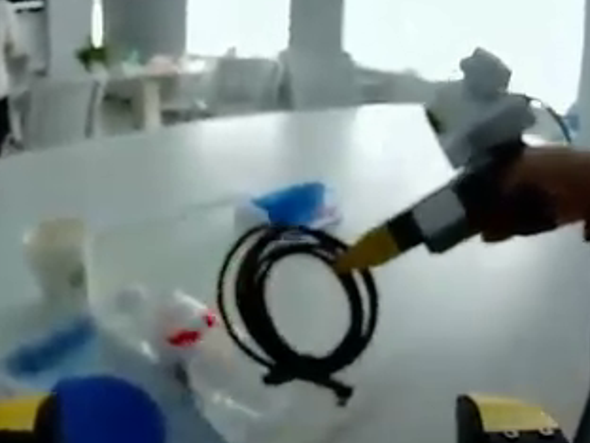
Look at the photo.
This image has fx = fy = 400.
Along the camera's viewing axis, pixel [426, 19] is 2297 millimetres out.
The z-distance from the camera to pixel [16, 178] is 674 millimetres.
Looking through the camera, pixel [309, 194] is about 591 millimetres away.
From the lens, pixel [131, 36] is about 5058 millimetres away.
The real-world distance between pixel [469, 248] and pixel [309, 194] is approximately 252 millimetres.
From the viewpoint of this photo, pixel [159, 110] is 3387 millimetres away.
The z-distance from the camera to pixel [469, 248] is 546 millimetres.
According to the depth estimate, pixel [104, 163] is 780 millimetres from the camera.
